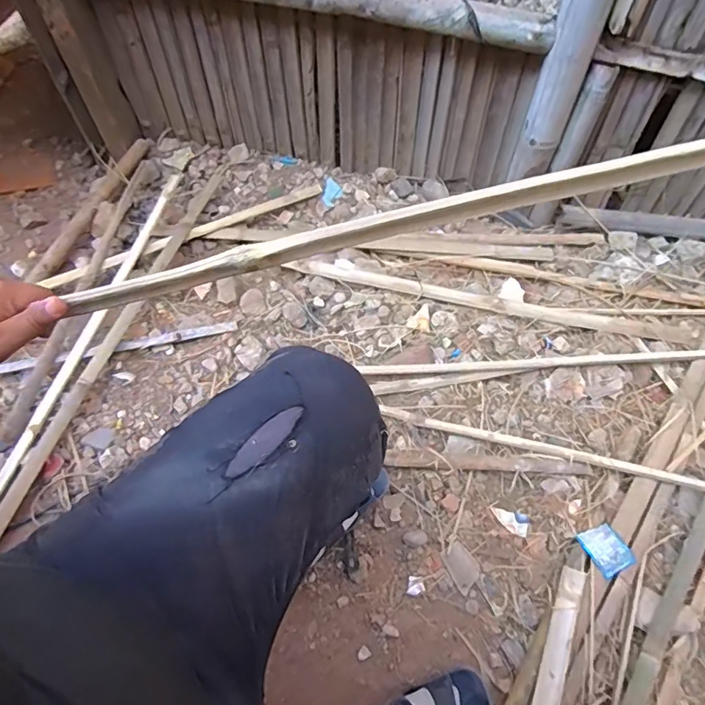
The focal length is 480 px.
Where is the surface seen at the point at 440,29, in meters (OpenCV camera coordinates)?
(0.155, -0.570, 0.842)

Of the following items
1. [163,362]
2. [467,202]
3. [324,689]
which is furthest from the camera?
[163,362]

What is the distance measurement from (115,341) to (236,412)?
604mm

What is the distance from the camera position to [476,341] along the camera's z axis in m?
0.973

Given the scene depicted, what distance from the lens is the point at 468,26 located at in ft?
2.734

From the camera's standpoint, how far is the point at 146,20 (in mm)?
971

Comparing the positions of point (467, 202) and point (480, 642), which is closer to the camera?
point (467, 202)

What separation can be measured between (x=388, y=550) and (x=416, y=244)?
2.093ft

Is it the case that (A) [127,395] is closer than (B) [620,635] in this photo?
No

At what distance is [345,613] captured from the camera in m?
0.749

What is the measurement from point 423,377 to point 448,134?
0.553 m

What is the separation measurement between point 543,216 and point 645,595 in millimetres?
775

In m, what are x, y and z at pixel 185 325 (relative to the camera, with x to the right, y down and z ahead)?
(-0.349, -0.056, 0.996)

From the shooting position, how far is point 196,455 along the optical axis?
420 millimetres

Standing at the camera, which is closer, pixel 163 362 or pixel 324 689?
pixel 324 689

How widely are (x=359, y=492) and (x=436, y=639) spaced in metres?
0.428

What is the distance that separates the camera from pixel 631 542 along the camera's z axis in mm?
770

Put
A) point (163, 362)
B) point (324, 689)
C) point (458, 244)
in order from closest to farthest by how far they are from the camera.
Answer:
point (324, 689) → point (163, 362) → point (458, 244)

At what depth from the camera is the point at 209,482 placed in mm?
411

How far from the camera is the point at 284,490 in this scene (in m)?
0.415

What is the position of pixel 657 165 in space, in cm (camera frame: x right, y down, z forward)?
(26.4, -16.2, 41.3)

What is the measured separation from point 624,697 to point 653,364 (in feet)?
1.878

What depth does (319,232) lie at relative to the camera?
41.6 centimetres
